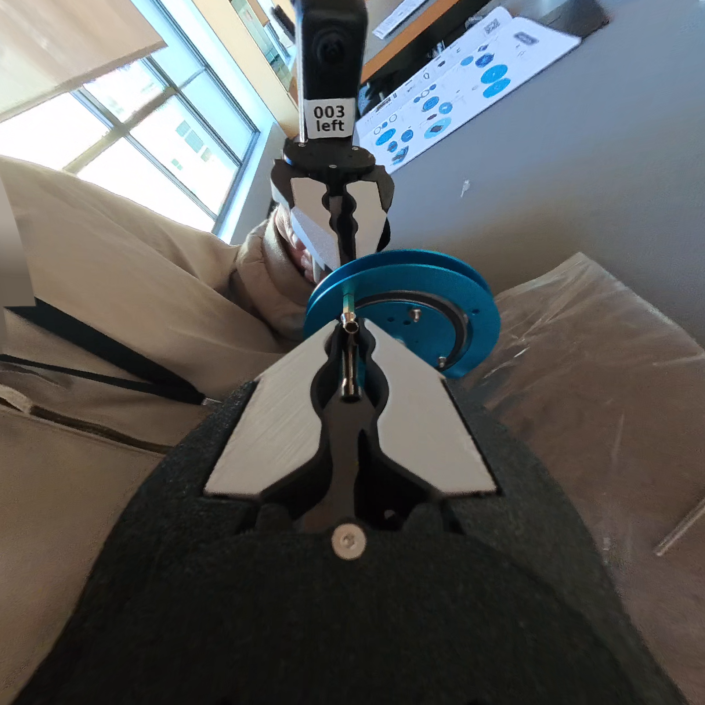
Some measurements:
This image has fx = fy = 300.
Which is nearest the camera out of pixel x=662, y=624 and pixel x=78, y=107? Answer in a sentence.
Pixel x=662, y=624 is closest.
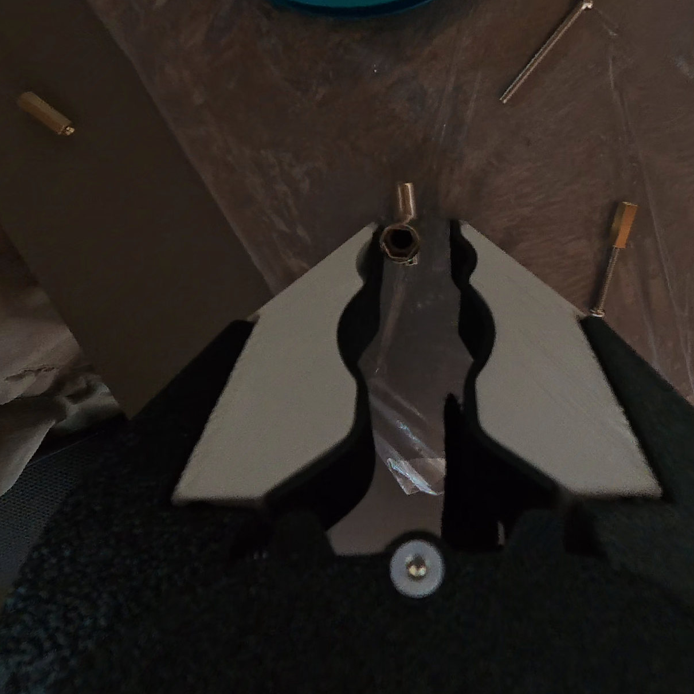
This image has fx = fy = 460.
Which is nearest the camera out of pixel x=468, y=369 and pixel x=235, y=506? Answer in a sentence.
Pixel x=235, y=506 is closest.
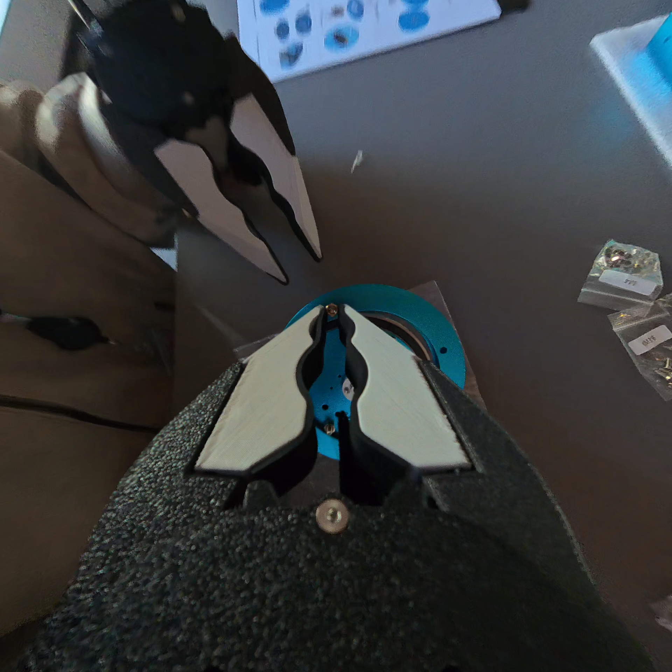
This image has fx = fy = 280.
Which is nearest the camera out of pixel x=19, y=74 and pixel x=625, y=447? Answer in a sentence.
Pixel x=625, y=447 is closest.
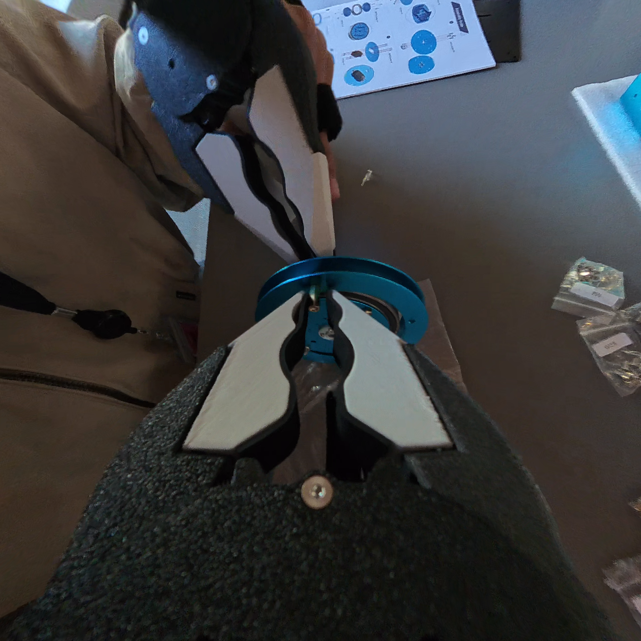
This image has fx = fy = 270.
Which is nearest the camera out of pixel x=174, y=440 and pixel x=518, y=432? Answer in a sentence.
Pixel x=174, y=440 is closest.
